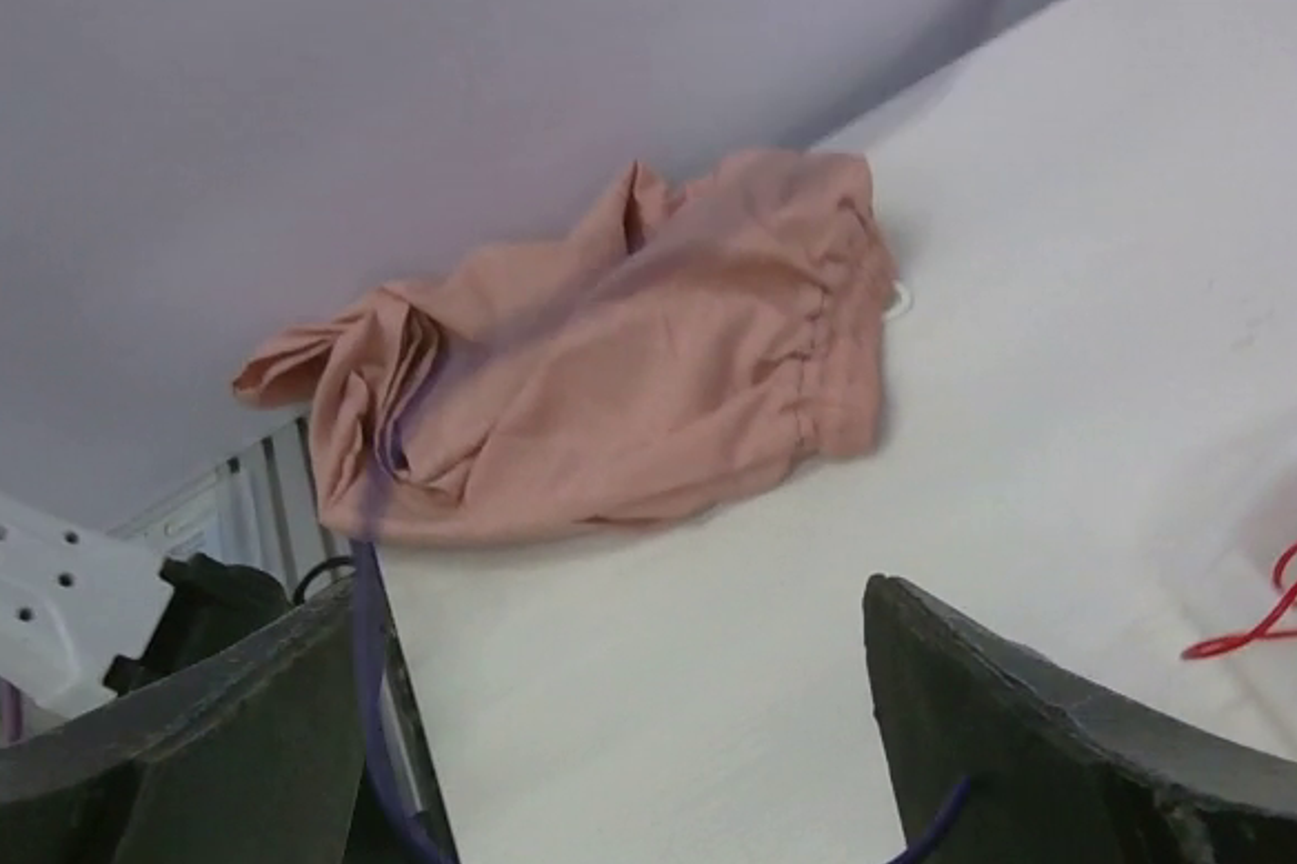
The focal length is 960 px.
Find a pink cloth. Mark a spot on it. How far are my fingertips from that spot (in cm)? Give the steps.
Where the fingertips would meet: at (618, 593), depth ≈ 15.0 cm
Pink cloth: at (642, 358), depth ≈ 53.4 cm
Forward = object depth - fingertip depth = 53.4 - 15.0 = 38.4 cm
Right of the fingertips ≈ 1.0 cm
Down from the fingertips ≈ -8.7 cm
Total distance = √(forward² + right² + down²) = √(38.4² + 1.0² + (-8.7)²) = 39.4 cm
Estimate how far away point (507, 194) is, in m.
0.677
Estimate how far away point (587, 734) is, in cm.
45.8
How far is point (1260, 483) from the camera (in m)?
0.338
